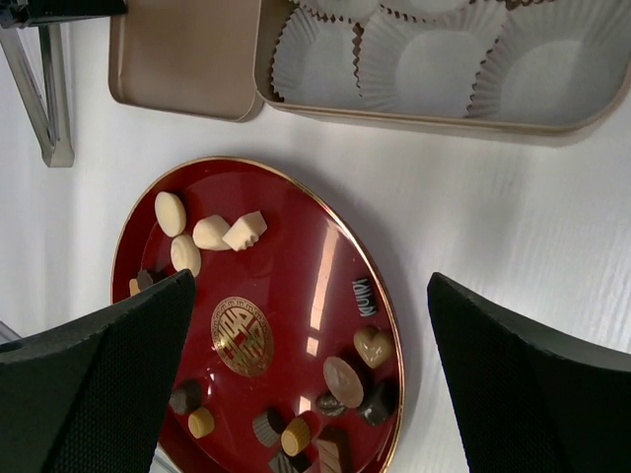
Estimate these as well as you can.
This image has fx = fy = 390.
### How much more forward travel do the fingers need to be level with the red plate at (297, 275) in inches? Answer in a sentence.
For the fingertips to be even with the red plate, the arm must advance 3.3 inches.

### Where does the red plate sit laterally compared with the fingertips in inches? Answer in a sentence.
To line the gripper up with the red plate, it needs to move 0.5 inches left.

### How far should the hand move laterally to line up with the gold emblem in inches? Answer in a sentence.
Compared with the fingertips, the gold emblem sits off to the side by 2.5 inches left.

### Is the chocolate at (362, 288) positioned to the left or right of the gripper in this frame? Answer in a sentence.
Measured against the claw, the chocolate at (362, 288) lies right.

